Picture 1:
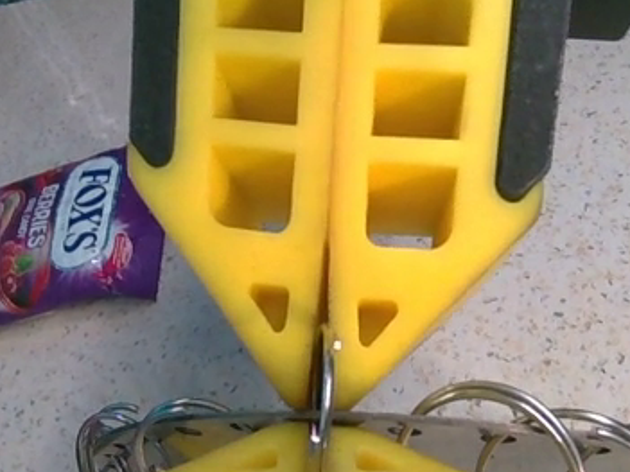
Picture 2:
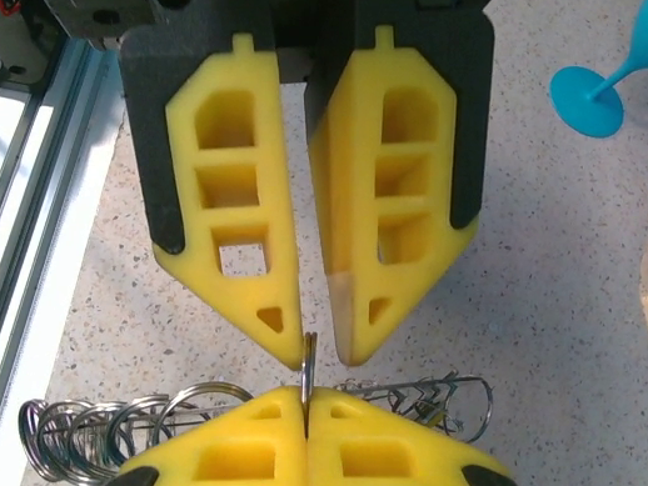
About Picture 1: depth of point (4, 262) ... 39.6 cm
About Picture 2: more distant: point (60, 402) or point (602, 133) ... Point (602, 133)
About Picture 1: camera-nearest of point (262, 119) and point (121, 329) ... Point (262, 119)
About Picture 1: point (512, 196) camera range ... 8.1 cm
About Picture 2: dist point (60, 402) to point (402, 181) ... 25.0 cm
